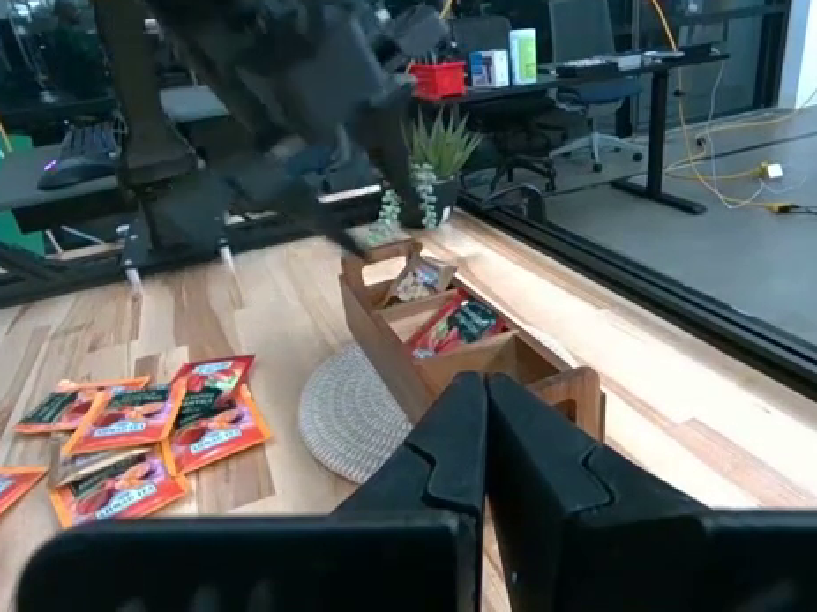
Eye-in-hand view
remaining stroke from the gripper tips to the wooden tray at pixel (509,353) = 23 centimetres
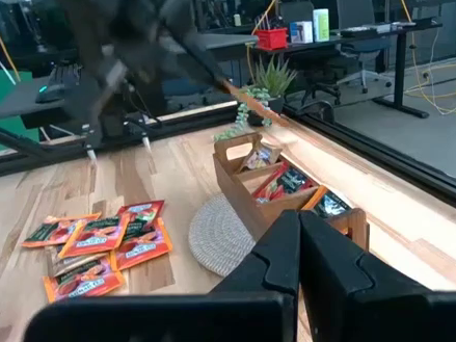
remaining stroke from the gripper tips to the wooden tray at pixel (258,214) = 20 centimetres
